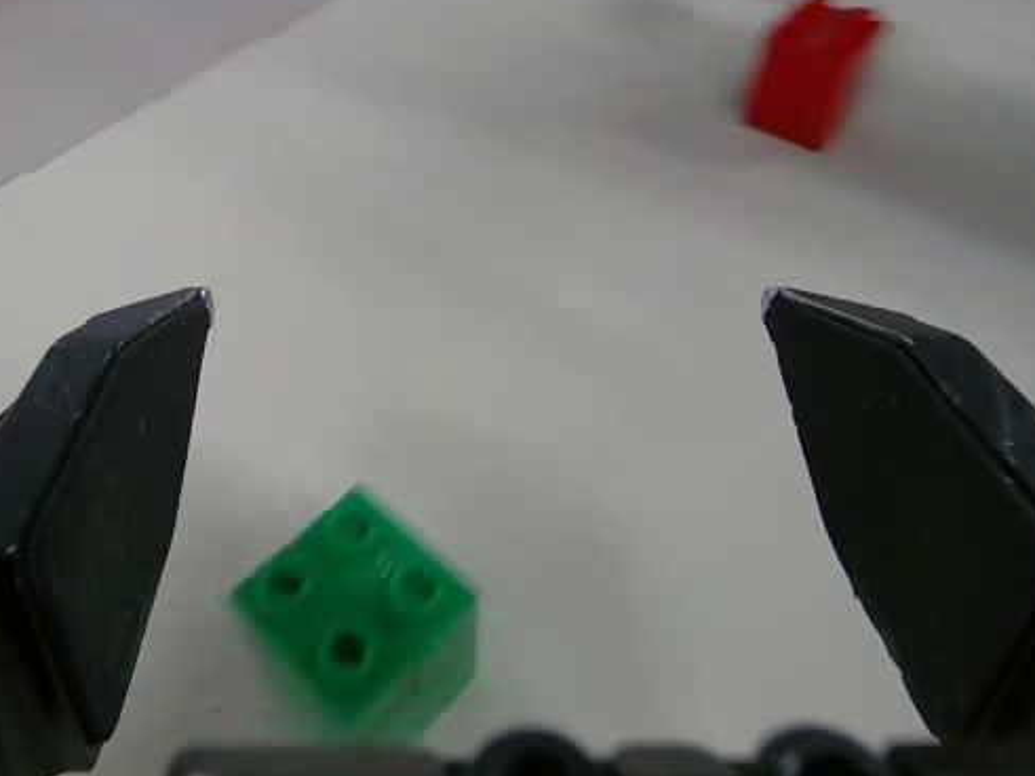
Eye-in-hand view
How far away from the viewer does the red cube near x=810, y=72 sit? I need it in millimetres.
Around 266 mm.

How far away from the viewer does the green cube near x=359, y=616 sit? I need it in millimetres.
Around 134 mm.

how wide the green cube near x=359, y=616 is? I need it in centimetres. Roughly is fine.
Around 3 cm.

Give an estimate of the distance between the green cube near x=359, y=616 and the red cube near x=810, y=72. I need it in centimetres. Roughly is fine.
Around 22 cm.

